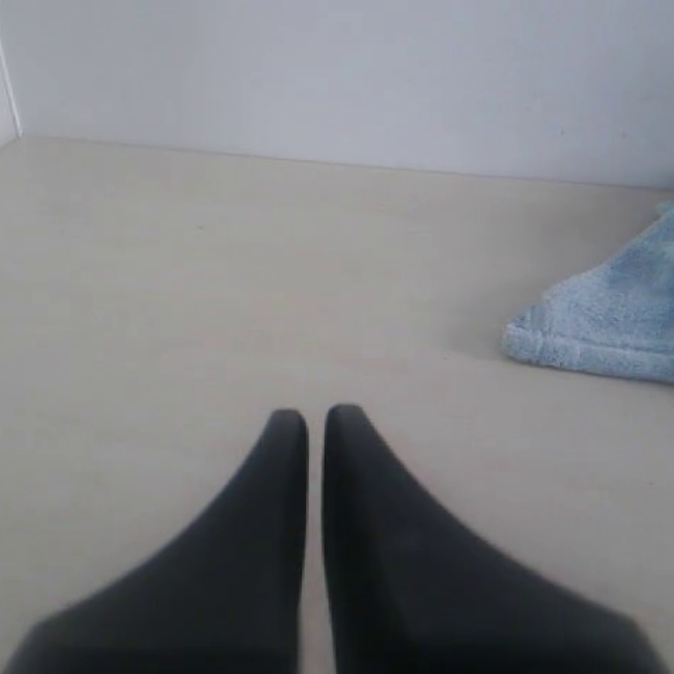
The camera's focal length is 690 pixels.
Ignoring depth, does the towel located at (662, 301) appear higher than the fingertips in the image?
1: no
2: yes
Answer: 2: yes
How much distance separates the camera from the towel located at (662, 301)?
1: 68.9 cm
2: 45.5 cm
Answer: 2: 45.5 cm
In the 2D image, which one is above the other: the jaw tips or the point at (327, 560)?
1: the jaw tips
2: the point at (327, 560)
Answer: 1: the jaw tips
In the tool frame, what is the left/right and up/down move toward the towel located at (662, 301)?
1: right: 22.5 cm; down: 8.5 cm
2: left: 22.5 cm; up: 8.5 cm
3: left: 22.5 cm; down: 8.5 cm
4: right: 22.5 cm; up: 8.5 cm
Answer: 1: right: 22.5 cm; down: 8.5 cm
